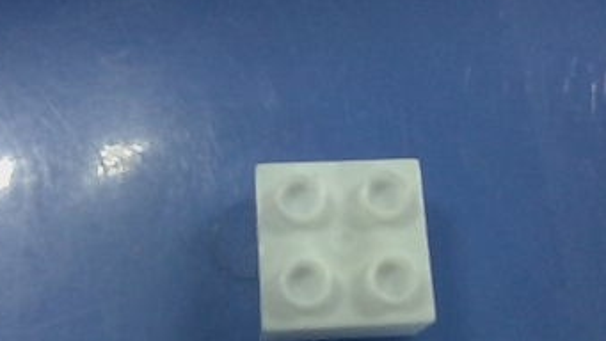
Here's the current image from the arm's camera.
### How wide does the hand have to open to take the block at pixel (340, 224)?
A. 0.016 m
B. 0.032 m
B

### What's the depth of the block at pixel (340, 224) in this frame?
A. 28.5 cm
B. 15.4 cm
B

